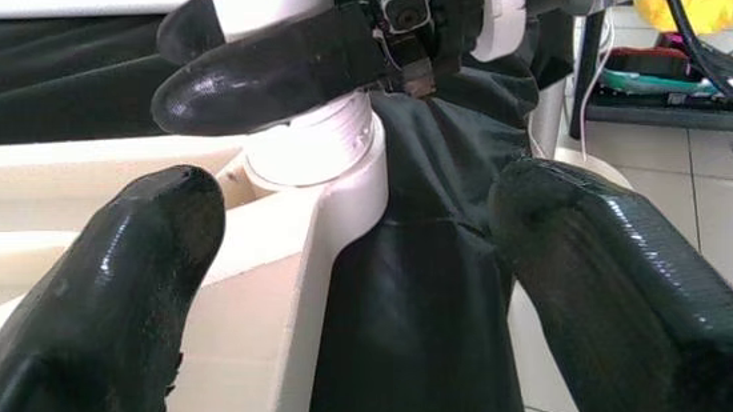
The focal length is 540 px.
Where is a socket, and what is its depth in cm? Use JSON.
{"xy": [316, 155], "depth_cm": 21.4}
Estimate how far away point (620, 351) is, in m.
0.07
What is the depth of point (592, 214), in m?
0.07
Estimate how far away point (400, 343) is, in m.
0.21
